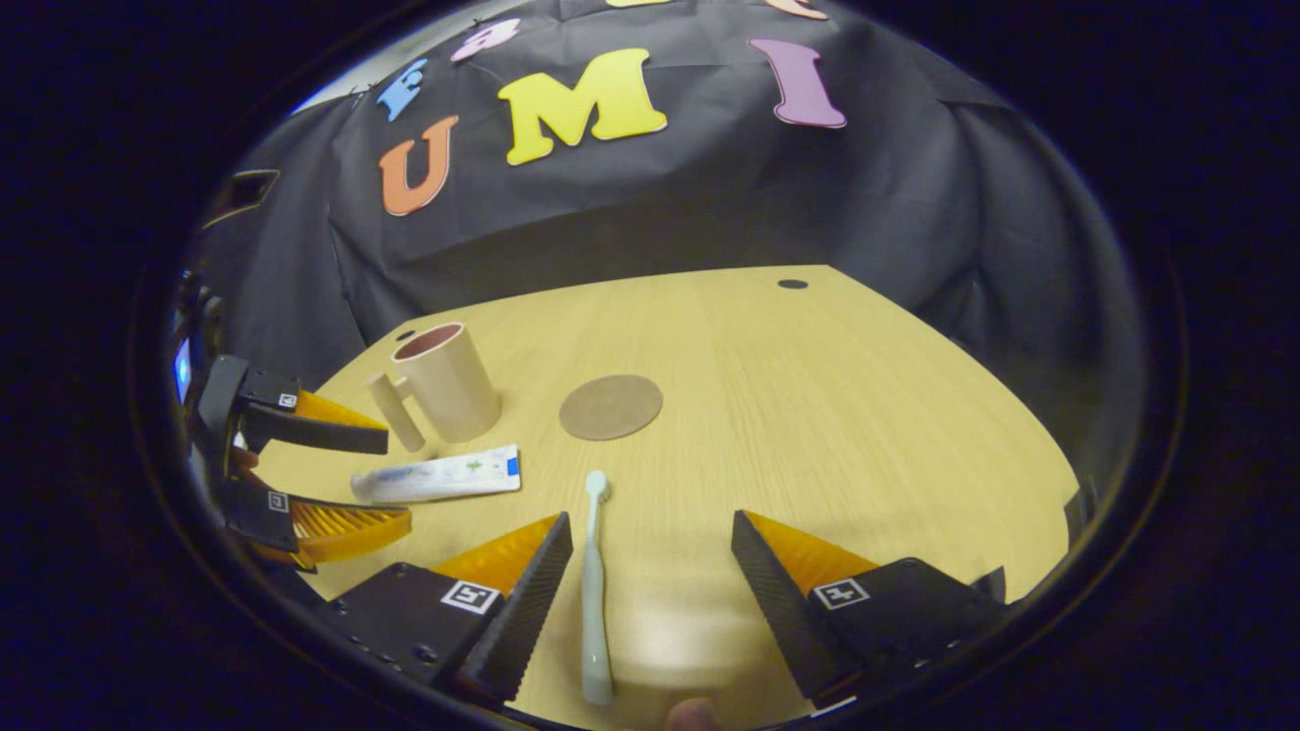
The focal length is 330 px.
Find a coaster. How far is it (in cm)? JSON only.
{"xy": [610, 406], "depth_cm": 27.4}
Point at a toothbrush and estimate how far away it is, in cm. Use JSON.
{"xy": [595, 589], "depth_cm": 12.7}
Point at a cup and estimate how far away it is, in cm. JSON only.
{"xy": [445, 380], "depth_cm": 22.3}
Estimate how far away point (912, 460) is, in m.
0.169
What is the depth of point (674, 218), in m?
0.558
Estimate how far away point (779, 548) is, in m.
0.101
